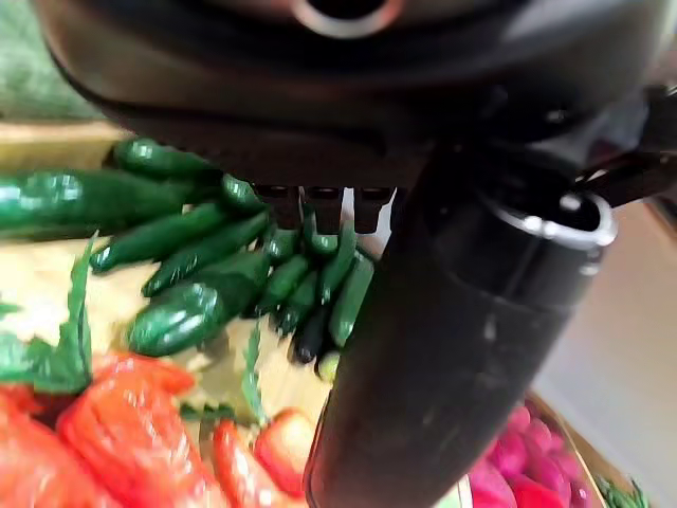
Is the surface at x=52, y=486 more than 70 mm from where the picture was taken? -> Yes
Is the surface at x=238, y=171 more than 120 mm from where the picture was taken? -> No
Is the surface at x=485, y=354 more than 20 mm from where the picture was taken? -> Yes
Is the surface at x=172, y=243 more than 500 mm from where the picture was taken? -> No
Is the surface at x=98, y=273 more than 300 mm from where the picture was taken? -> No
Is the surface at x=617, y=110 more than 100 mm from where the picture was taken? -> No
